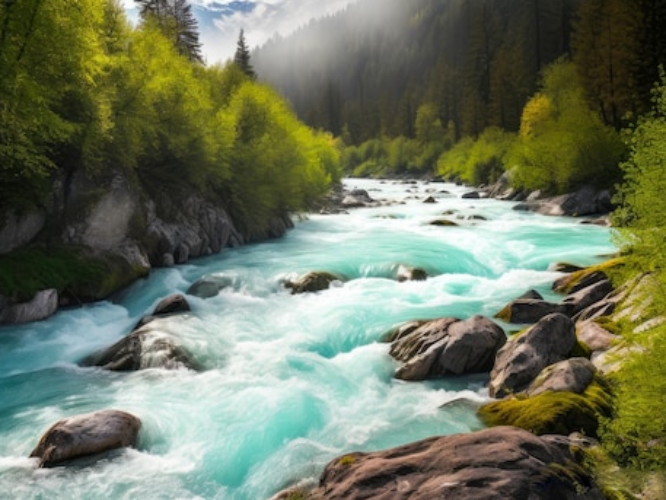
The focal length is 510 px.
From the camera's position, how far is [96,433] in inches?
429

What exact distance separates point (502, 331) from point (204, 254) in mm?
20821

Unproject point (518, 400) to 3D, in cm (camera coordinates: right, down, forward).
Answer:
(416, 338, 1174)

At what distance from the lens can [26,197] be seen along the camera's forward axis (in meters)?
21.6

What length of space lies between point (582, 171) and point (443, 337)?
33.7 meters

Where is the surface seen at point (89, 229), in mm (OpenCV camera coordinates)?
(-11621, -974, 24019)

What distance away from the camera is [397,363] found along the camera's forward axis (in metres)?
15.5

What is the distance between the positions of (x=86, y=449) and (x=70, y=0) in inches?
662

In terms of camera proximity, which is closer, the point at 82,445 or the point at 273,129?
the point at 82,445

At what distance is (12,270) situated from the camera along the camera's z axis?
20.2m

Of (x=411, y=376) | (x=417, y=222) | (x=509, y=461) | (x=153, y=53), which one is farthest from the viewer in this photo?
(x=417, y=222)

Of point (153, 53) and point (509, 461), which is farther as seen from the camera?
point (153, 53)

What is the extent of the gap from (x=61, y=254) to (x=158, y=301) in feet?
15.7

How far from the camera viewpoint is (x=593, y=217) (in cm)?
3942

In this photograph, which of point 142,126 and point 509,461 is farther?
point 142,126

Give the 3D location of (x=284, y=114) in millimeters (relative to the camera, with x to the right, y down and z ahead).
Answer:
(-4358, -12200, 46045)

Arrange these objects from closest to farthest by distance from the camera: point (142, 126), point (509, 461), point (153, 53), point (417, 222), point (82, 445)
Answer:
point (509, 461) < point (82, 445) < point (142, 126) < point (153, 53) < point (417, 222)

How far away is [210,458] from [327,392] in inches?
156

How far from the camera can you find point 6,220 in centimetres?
2105

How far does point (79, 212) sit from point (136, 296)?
507 cm

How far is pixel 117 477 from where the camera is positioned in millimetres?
10032

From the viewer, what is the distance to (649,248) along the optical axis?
390 inches

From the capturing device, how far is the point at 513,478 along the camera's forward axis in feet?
21.9
